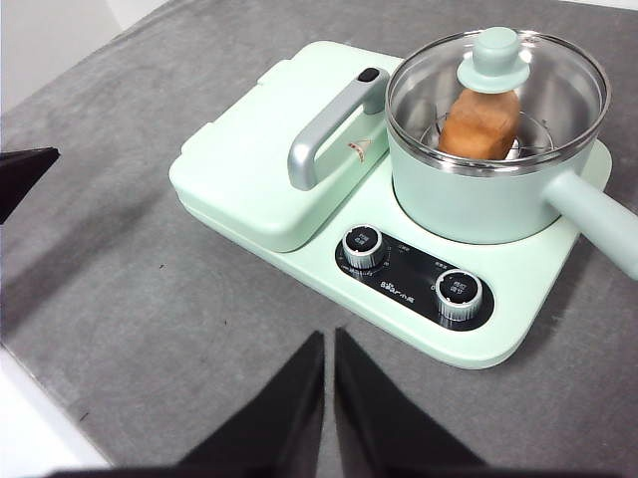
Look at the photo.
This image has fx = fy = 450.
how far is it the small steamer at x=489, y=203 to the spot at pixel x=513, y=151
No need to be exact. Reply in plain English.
Taking depth into account, the small steamer at x=489, y=203 and the spot at pixel x=513, y=151 are 7 cm apart.
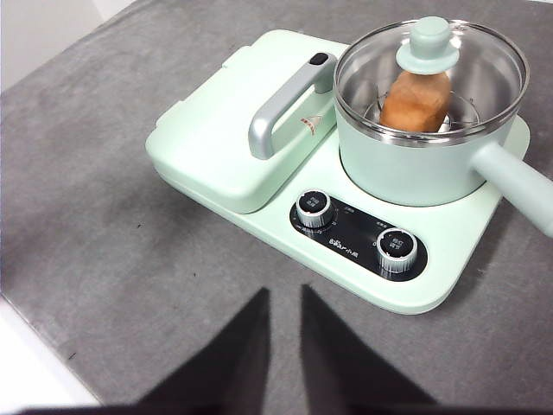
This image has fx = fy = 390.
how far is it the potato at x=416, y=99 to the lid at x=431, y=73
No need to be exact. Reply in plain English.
Taking depth into account, the potato at x=416, y=99 and the lid at x=431, y=73 are 3 cm apart.
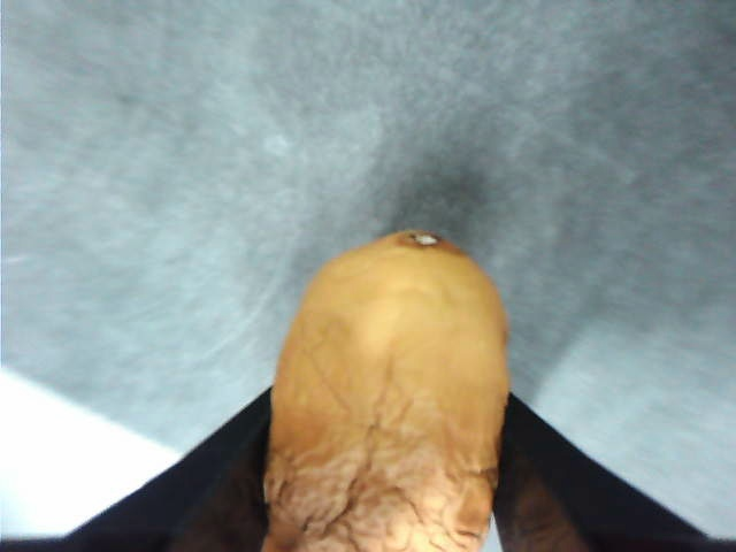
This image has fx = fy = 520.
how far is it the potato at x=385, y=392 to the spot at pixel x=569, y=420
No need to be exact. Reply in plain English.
Taking depth into account, the potato at x=385, y=392 and the spot at pixel x=569, y=420 are 9 cm apart.
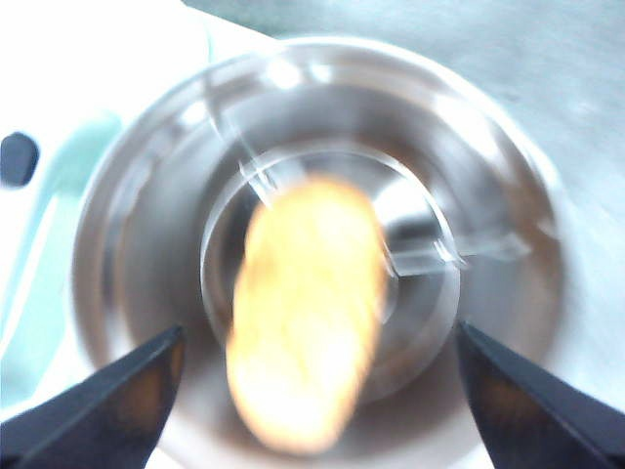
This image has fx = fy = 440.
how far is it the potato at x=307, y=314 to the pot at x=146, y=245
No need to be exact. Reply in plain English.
Taking depth into account, the potato at x=307, y=314 and the pot at x=146, y=245 are 7 cm apart.
